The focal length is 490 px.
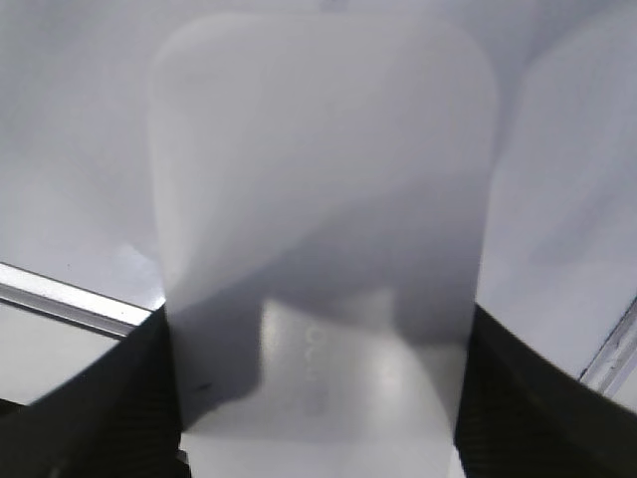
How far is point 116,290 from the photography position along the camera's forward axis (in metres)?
0.232

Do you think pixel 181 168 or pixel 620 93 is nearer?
pixel 181 168

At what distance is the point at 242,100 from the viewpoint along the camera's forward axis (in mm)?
84

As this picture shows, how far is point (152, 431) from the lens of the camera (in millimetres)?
90

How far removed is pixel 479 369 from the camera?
9.1 centimetres

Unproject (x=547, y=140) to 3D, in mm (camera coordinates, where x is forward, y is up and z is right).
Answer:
(206, 33, 95)

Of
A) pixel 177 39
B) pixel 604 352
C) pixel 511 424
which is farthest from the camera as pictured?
pixel 604 352

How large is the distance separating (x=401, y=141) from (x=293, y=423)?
64mm

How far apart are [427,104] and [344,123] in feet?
0.048

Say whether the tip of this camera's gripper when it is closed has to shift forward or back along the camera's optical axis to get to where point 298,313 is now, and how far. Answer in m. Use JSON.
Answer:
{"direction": "back", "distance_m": 0.025}

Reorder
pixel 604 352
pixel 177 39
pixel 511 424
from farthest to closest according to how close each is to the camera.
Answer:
1. pixel 604 352
2. pixel 177 39
3. pixel 511 424

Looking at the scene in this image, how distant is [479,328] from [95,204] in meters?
0.181

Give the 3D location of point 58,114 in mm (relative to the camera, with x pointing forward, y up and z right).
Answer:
(204, 44, -109)

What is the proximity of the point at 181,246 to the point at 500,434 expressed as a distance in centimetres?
6.4

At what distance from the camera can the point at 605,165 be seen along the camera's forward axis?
20.4 centimetres

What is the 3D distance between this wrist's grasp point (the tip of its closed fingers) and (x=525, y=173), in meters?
0.135

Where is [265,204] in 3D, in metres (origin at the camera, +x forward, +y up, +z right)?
(0.089, 0.003, -0.010)

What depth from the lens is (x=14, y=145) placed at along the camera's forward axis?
209 mm

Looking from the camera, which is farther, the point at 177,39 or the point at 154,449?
the point at 177,39

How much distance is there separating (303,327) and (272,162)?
0.033 metres

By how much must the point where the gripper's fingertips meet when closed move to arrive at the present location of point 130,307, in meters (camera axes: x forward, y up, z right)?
(0.114, -0.016, -0.090)

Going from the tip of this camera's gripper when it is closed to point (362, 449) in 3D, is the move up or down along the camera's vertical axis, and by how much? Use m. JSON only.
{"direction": "down", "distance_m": 0.024}

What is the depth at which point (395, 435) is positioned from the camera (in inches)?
4.15

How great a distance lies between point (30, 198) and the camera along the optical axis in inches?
8.54

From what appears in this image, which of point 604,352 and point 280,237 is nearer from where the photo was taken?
point 280,237

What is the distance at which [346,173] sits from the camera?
0.087m

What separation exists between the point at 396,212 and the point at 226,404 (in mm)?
55
